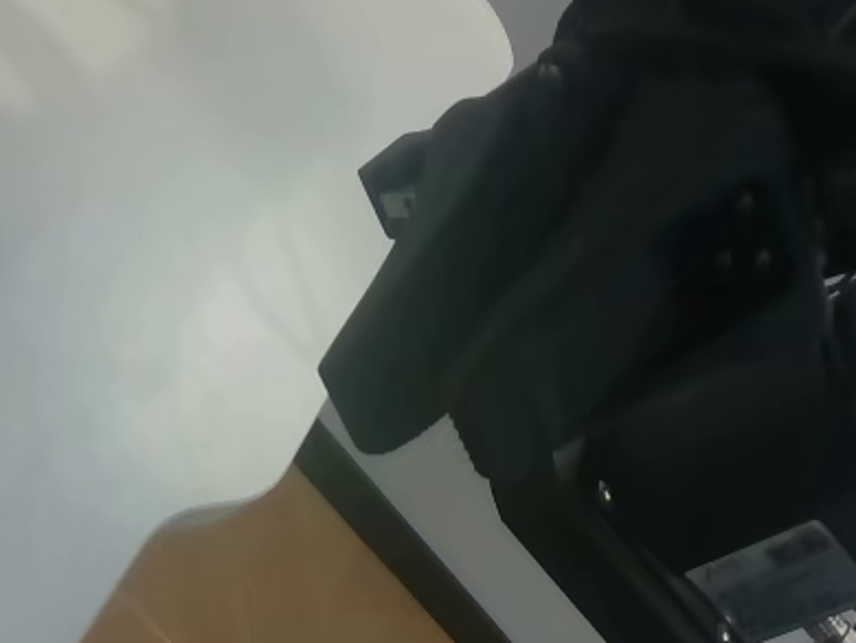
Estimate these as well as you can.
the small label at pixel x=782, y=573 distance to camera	0.443 meters
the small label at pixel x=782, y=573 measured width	0.048 meters
